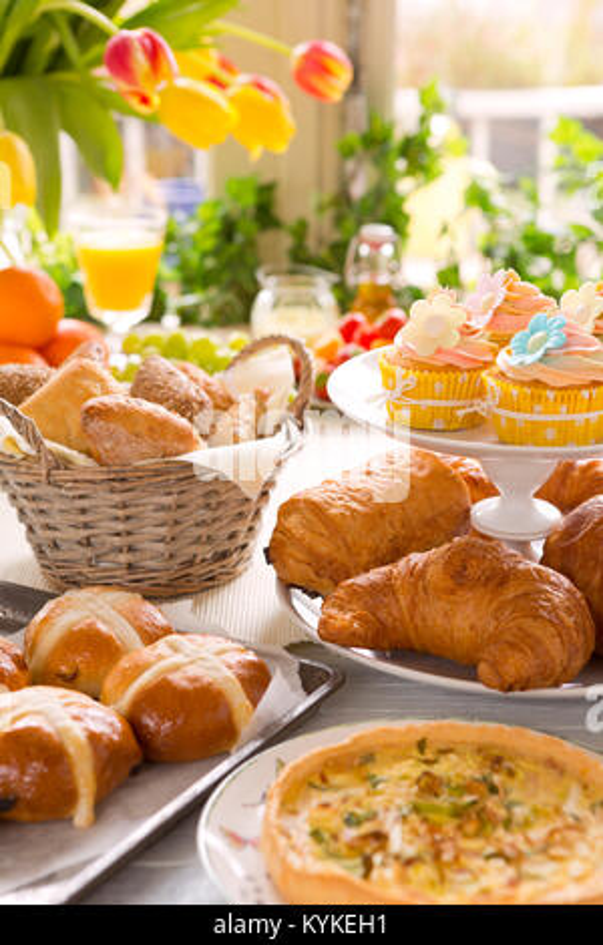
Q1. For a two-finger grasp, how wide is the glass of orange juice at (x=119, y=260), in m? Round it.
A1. 0.07 m

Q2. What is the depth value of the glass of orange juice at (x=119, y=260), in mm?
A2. 1449 mm

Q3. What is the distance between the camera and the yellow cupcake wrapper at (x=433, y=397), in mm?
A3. 958 mm

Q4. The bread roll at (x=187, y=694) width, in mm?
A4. 78 mm

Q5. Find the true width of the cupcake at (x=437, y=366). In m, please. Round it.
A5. 0.08 m

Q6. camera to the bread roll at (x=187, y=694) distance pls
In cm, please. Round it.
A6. 86 cm

